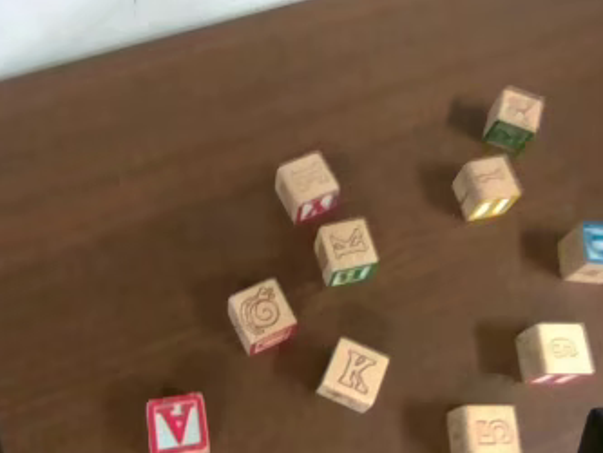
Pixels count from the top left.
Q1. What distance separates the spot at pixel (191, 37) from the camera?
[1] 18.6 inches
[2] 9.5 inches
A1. 1

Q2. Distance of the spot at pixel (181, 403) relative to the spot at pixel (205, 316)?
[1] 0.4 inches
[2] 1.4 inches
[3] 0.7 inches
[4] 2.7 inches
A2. 4

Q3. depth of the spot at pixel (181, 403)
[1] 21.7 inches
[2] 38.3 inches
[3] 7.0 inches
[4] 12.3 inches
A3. 4

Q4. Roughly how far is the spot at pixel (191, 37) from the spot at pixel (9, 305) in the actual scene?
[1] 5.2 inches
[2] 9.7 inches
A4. 2

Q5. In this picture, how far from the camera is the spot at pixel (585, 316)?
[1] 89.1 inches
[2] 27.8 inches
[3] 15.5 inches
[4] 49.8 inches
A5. 3

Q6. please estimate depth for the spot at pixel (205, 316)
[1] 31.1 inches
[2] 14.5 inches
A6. 2

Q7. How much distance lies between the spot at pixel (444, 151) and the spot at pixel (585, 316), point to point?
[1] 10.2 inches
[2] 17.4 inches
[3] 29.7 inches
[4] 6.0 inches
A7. 4

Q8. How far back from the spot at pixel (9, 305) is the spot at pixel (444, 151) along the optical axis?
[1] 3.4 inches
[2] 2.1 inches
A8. 1

